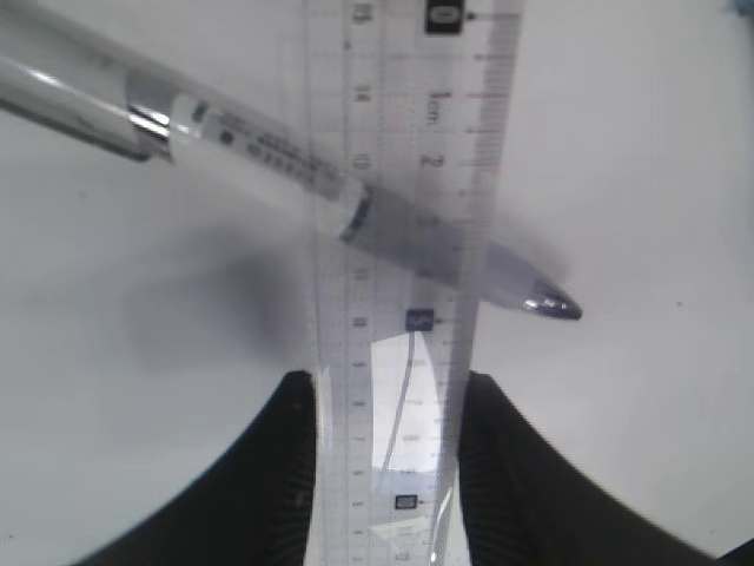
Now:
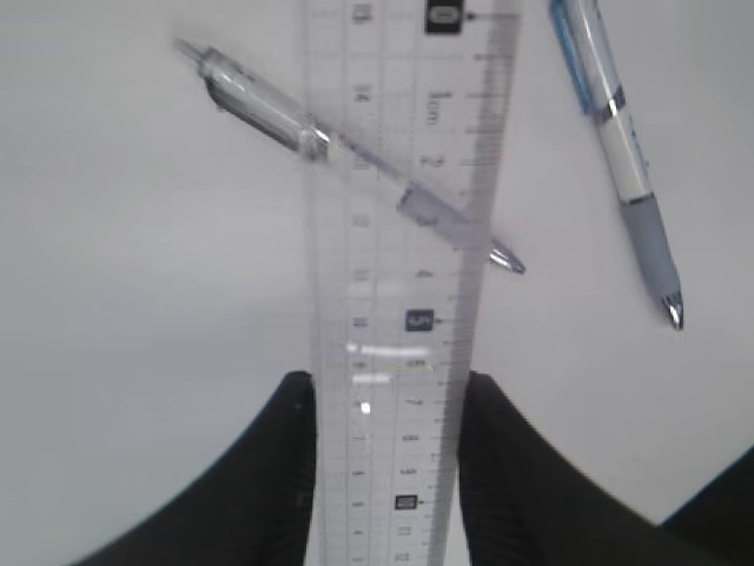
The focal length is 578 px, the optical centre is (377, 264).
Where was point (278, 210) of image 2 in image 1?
[92, 255]
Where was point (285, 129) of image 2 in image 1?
[47, 104]
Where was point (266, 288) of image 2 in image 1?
[109, 379]
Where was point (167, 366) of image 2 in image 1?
out of view
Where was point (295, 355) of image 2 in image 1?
[186, 460]
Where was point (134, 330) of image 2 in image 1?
out of view
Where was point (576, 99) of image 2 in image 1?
out of view
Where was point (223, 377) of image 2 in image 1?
[75, 499]
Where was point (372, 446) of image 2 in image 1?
moved
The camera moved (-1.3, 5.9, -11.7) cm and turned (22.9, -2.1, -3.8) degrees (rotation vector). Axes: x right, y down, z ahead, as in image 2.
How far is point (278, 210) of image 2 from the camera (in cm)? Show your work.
In image 1: (92, 255)
Lens distortion: small
Without the rotation = (92, 255) rotated by (-22.9, 2.1, 3.8) degrees = (92, 475)
Disparity in y = 475 - 210 = 265 px
Pixels from centre = 475 - 264 = 211 px
Depth = (focal length × move down - pixels from centre × move ahead) / disparity = (578 × 5.9 - 211 × (-11.7)) / 265 = (3410.2 - (-2468.7)) / 265 = 5878.9 / 265 = 22.2 cm
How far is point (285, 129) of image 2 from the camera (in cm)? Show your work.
In image 1: (47, 104)
Lens distortion: small
Without the rotation = (47, 104) rotated by (-22.9, 2.1, 3.8) degrees = (89, 320)
Disparity in x = 89 - 285 = -196 px
Pixels from centre = 89 - 377 = -288 px
Depth = (focal length × move right - pixels from centre × move ahead) / disparity = (578 × (-1.3) - (-288) × (-11.7)) / (-196) = (-751.4 - 3369.6) / (-196) = -4121 / (-196) = 21.0 cm
